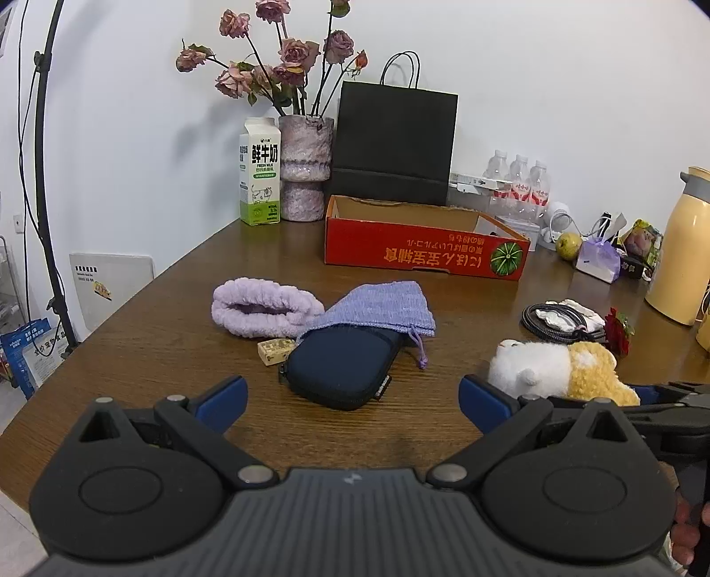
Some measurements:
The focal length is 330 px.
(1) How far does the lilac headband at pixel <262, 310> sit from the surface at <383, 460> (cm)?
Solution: 17.1 centimeters
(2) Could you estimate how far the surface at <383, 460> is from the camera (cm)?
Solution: 19.1 centimeters
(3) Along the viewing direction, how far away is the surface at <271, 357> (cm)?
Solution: 26.2 centimeters
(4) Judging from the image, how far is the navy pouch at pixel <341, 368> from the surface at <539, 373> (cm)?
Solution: 14.6 centimeters
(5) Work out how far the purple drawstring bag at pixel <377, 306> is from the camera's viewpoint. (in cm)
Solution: 30.4 centimeters
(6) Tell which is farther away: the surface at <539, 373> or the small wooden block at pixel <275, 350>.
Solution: the small wooden block at pixel <275, 350>
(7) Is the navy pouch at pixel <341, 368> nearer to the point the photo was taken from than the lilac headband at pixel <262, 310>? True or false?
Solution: true
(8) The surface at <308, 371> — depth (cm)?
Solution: 22.9 centimeters
